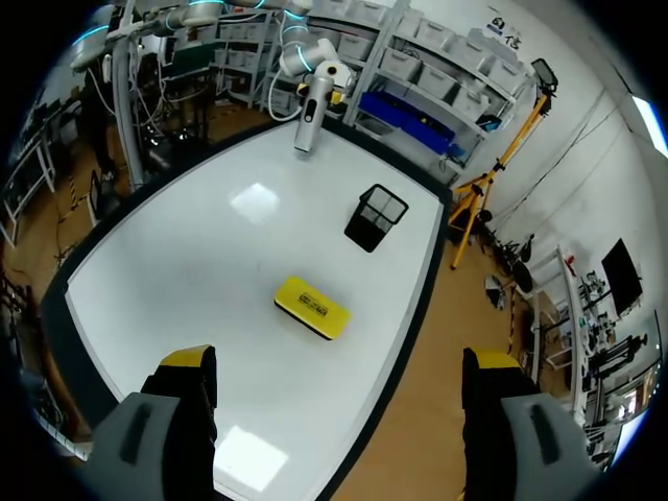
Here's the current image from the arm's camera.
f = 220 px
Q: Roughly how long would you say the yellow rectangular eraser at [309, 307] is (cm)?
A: About 11 centimetres, I think.
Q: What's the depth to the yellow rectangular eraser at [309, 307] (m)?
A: That's 0.31 metres.
